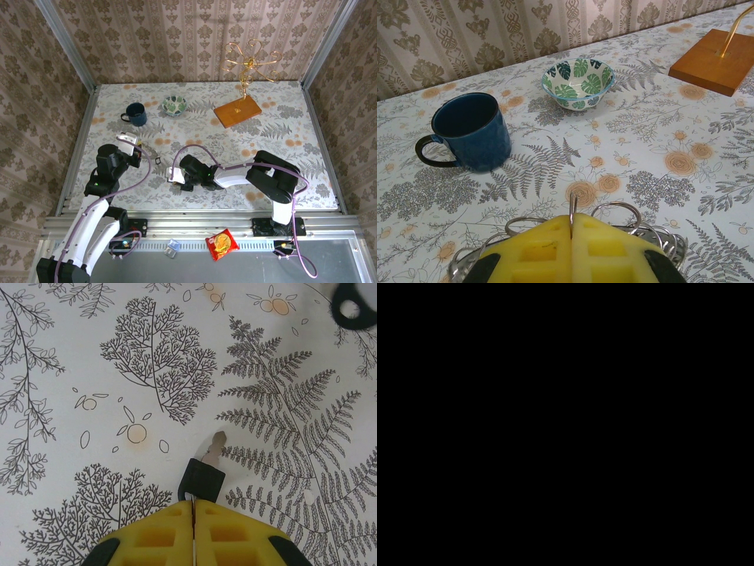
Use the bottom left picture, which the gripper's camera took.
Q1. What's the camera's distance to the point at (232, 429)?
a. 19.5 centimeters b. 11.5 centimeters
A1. b

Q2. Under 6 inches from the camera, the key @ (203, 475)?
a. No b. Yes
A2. b

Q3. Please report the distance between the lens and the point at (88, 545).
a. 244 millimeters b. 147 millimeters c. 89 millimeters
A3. c

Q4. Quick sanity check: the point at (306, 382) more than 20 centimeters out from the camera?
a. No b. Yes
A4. a

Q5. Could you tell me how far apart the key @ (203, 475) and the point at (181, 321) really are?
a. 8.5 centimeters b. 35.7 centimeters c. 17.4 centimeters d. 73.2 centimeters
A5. a

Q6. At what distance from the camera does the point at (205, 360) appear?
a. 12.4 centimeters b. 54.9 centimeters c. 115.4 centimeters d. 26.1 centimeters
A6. a

